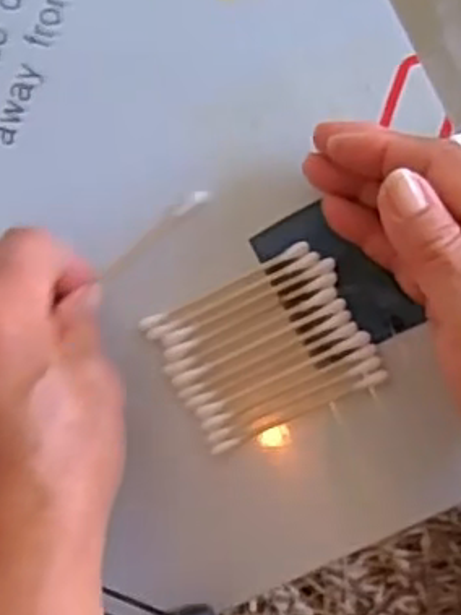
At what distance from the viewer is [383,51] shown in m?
0.37

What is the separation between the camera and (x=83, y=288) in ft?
1.20

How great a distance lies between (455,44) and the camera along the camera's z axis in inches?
14.31

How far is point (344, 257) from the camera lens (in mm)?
364

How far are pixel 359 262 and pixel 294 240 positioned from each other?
0.03m

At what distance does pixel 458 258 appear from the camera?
292mm

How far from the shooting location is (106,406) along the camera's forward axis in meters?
0.32

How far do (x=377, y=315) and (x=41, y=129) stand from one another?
156 mm

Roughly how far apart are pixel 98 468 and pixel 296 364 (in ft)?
0.30

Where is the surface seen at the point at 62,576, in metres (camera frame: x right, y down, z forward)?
(-0.050, 0.081, 0.296)

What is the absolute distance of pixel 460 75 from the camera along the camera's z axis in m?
0.36

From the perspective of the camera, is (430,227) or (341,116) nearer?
(430,227)

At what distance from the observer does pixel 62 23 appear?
0.39m

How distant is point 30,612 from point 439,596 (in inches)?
20.41

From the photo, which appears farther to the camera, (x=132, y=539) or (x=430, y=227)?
(x=132, y=539)

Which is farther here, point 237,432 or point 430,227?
point 237,432

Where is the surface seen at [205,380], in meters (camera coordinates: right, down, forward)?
(-0.009, 0.028, 0.371)

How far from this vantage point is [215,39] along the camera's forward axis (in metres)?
0.38

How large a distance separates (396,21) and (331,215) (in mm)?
83

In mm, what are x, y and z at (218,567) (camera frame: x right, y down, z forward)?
(-4, 97, 366)

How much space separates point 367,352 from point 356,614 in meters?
0.45
